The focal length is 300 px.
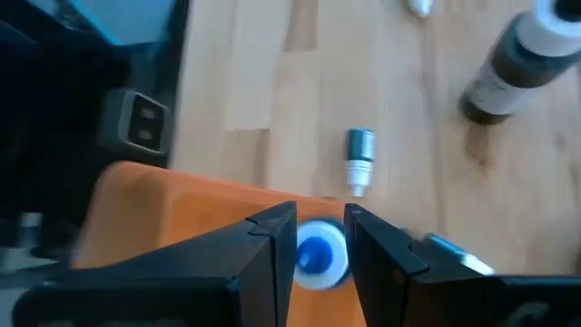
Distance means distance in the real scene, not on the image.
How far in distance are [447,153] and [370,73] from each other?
0.084 metres

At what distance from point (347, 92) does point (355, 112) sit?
0.061 feet

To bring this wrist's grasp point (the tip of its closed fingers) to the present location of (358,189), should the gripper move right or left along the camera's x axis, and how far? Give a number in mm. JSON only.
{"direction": "right", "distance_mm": 32}

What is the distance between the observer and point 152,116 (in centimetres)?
24.2

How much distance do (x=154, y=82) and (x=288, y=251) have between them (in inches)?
9.33

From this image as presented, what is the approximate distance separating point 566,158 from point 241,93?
24.0 centimetres

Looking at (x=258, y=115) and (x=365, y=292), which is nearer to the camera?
(x=365, y=292)

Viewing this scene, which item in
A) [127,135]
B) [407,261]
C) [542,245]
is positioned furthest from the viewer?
[127,135]

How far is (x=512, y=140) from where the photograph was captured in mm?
197

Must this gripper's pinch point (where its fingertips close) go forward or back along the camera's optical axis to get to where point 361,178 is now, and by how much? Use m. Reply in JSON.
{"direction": "forward", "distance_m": 0.094}

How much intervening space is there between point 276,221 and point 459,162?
16.8 centimetres

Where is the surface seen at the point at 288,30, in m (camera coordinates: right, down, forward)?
(-0.007, -0.118, 0.261)

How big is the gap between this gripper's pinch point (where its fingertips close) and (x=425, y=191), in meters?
0.123

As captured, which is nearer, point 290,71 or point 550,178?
point 550,178

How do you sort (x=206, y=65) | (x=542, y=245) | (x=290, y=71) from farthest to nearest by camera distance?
(x=206, y=65), (x=290, y=71), (x=542, y=245)

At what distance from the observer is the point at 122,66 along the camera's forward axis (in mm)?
252

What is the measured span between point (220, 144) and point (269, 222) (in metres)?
0.184

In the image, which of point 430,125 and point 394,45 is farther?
point 394,45

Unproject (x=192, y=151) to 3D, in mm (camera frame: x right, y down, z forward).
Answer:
(-91, -10, 259)

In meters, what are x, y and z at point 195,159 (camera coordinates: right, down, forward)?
(-0.087, -0.003, 0.256)

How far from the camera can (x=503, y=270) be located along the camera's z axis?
0.182m

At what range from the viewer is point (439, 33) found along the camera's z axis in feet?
0.741

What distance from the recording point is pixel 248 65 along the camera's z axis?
26.4 cm

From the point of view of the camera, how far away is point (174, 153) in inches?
10.39

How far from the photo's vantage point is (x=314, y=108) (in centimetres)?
23.9

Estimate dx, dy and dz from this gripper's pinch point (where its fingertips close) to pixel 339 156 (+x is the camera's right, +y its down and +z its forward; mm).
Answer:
(23, -23, 116)

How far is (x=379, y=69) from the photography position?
23.2cm
